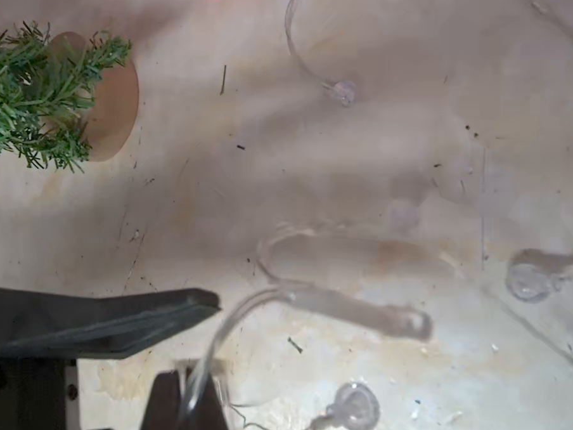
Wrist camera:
checking depth order, the point at (364, 182) or the point at (543, 162) nearer the camera? Reply in plain English. Answer: The point at (543, 162) is the nearer one.
checking depth order, the point at (240, 84) or the floor at (454, 172) nearer the camera? Reply in plain English. Answer: The floor at (454, 172) is the nearer one.
checking depth order, the point at (324, 429) or the point at (152, 227) nearer the camera? Reply in plain English. Answer: The point at (324, 429) is the nearer one.
